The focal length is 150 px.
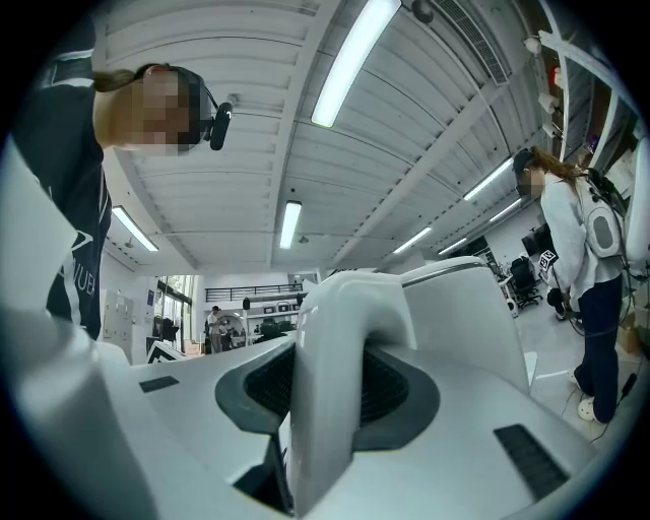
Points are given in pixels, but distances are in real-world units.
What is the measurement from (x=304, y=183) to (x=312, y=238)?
1.554 m

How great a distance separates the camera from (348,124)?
1.410m

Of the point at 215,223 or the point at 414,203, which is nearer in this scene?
the point at 215,223

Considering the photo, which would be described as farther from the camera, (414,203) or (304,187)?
(414,203)

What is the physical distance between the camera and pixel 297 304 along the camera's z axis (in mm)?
3555

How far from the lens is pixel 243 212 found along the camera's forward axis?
7.765 feet

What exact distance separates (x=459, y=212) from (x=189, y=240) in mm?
6509

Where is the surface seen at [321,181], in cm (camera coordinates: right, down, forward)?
(-8.3, -119.4, 214.3)

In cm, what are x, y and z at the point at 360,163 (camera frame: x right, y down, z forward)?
(46.9, -139.2, 193.7)

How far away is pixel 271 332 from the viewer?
3.002m

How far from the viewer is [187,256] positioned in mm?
2879

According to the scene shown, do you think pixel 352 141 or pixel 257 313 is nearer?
pixel 352 141

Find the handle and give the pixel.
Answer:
(340, 346)

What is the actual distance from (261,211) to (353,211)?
1.731m

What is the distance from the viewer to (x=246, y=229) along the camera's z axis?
2.751 meters

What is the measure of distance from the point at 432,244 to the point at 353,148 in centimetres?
448.7

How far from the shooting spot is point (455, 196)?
109.49 inches

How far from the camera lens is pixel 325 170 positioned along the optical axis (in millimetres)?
1968
